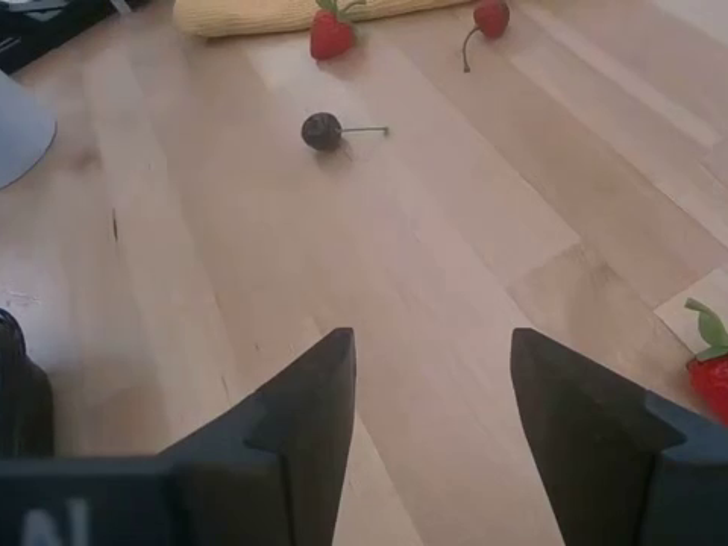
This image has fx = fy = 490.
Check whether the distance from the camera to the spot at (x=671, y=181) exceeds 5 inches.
yes

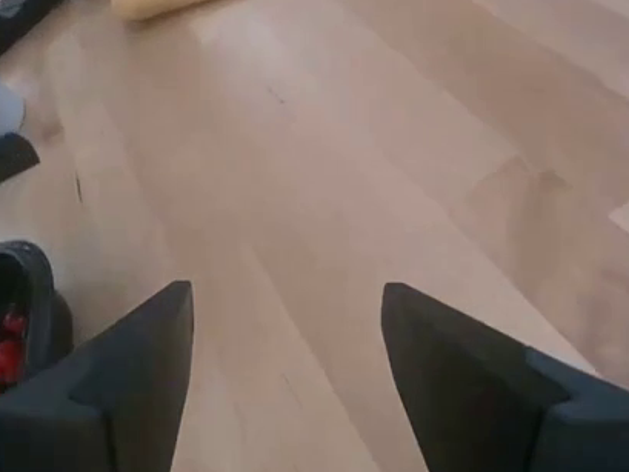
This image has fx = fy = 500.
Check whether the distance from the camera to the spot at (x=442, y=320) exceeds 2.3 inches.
yes

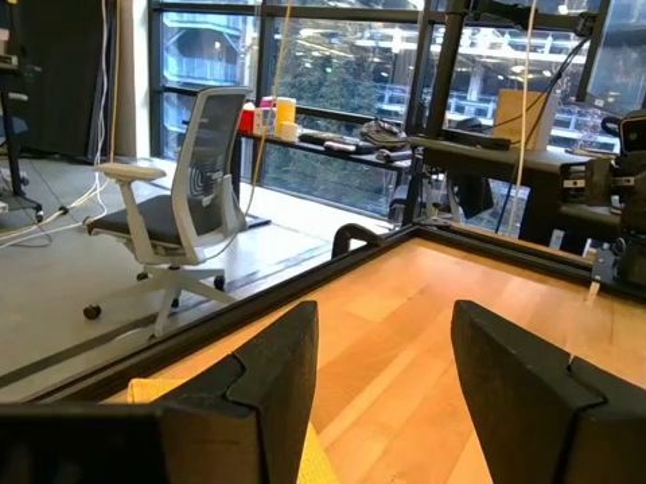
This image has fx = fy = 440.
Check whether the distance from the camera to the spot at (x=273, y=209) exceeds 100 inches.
yes

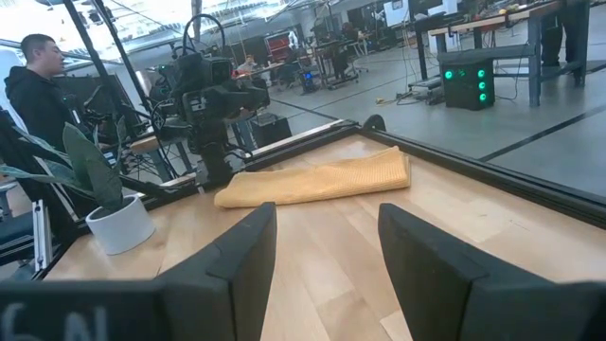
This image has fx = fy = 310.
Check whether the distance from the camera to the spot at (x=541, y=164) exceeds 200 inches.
no

